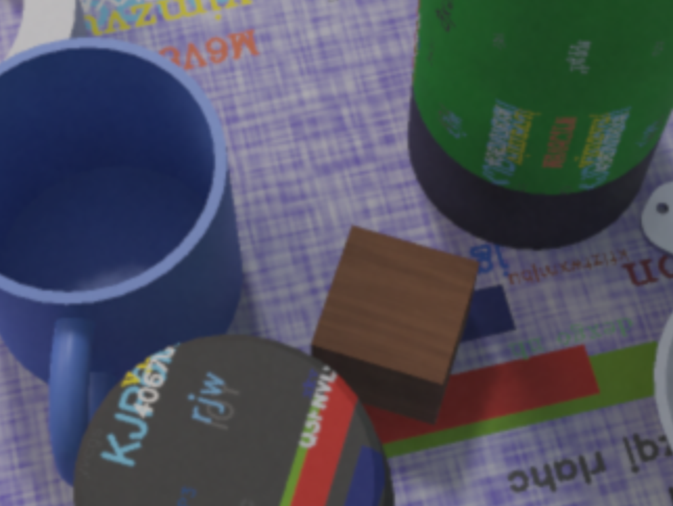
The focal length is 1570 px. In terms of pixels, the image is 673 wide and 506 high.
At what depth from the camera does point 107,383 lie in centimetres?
43.8

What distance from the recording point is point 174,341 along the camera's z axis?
17.12 inches

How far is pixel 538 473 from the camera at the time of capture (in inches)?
17.72

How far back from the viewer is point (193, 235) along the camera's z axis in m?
0.397

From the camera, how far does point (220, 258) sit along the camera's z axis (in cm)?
42.3

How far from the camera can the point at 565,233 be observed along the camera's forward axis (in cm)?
46.7

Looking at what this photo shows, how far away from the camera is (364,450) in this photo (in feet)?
1.011
